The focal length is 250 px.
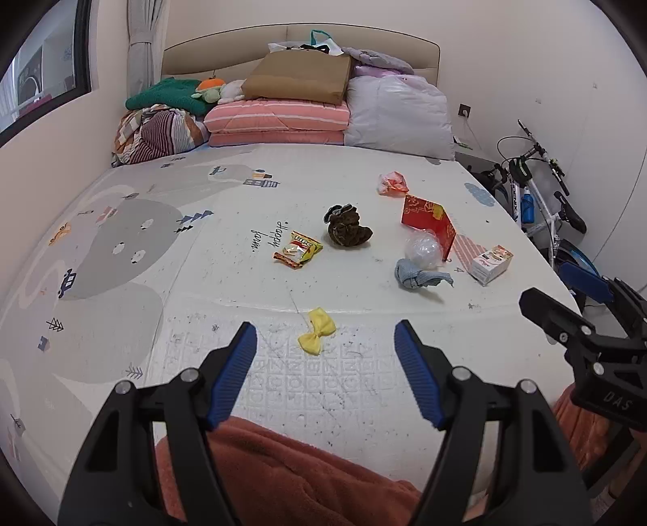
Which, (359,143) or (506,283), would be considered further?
(359,143)

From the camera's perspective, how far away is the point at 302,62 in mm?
804

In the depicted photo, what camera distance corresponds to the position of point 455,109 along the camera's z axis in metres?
1.276

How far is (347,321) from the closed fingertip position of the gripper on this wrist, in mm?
249

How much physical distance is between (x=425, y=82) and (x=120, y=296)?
128.3cm

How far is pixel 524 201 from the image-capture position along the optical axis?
0.930 meters

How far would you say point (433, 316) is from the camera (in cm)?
38.3

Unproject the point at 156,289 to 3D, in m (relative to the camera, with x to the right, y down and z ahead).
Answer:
(-0.302, 0.047, 0.369)

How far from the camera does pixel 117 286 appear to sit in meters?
0.372

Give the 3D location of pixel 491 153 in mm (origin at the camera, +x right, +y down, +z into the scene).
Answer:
(1151, -754, 1311)

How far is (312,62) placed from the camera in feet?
2.634

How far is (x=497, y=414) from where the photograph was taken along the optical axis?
0.059 metres

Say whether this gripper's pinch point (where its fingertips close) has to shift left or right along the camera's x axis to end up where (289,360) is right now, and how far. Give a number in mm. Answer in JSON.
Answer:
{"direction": "left", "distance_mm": 50}

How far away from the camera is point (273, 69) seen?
2.628 ft

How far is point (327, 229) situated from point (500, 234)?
49.6cm

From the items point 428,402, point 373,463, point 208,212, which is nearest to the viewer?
point 428,402

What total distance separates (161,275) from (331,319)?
0.324 meters

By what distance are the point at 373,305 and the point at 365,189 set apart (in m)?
0.388

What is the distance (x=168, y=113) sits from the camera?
786 millimetres

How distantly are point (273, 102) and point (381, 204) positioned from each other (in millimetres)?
639

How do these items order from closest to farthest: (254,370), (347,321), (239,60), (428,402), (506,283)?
(428,402) → (254,370) → (347,321) → (506,283) → (239,60)

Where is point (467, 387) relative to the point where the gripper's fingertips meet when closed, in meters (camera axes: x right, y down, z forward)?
(0.048, 0.007, -0.065)

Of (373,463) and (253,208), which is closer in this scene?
(373,463)

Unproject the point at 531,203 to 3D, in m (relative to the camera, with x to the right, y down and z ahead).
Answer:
(1.030, -0.295, 0.900)

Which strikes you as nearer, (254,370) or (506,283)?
(254,370)

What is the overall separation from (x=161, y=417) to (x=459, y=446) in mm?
94

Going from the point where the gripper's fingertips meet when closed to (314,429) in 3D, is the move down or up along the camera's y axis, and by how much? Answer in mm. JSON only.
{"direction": "down", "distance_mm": 177}
